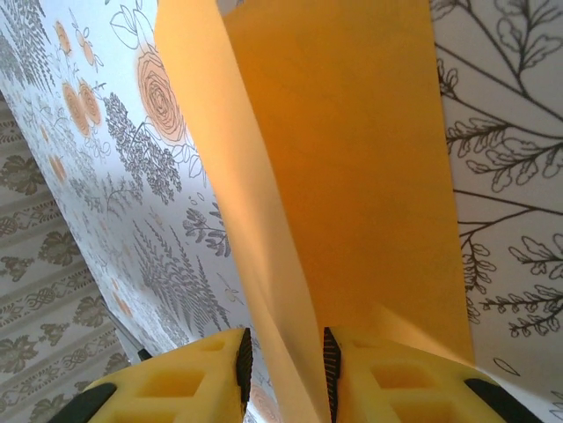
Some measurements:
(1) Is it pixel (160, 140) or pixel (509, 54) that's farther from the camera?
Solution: pixel (160, 140)
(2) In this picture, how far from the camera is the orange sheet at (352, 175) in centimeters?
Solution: 8.6 cm
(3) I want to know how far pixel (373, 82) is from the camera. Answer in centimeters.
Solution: 7.4 cm
